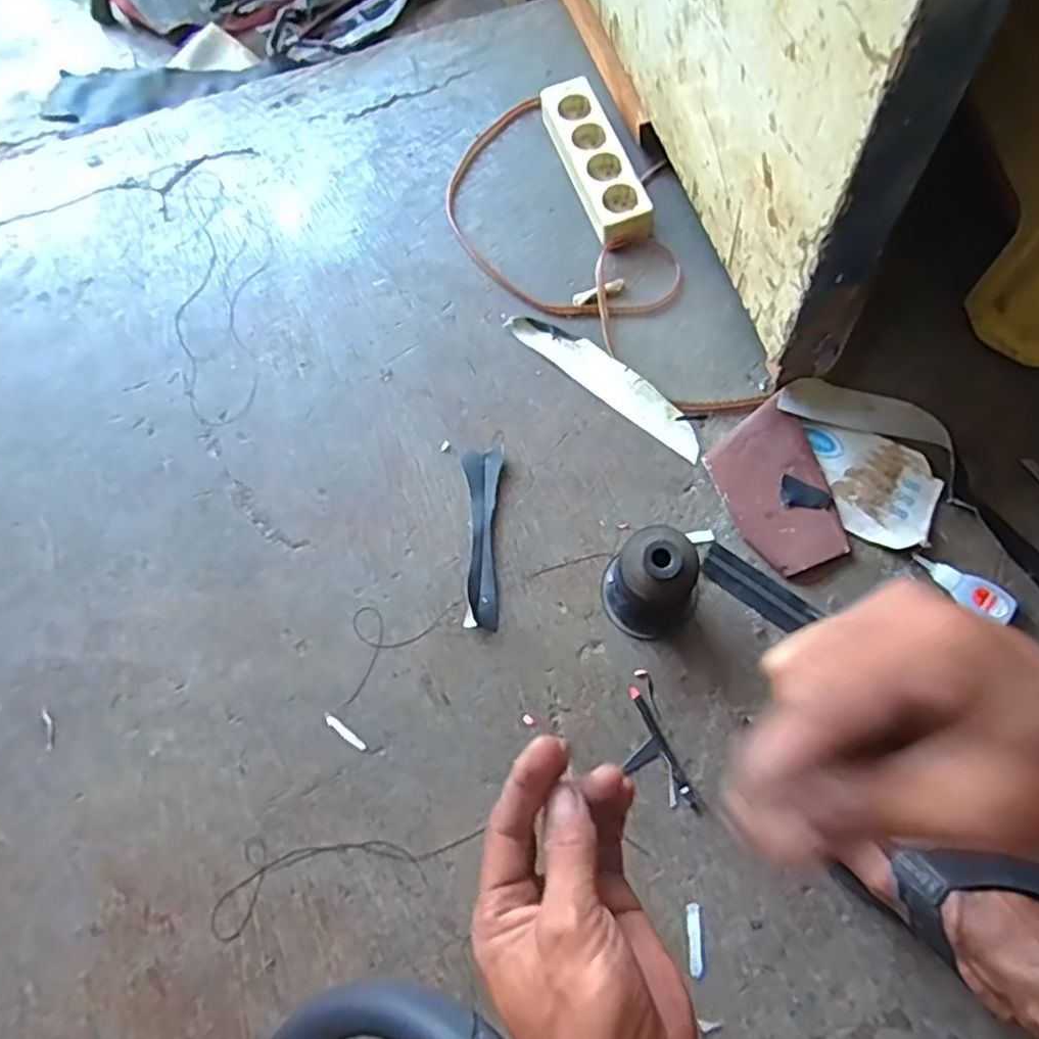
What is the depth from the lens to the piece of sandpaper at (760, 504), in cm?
62.0
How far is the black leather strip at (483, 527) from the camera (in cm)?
62.4
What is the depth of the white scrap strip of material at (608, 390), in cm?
67.3
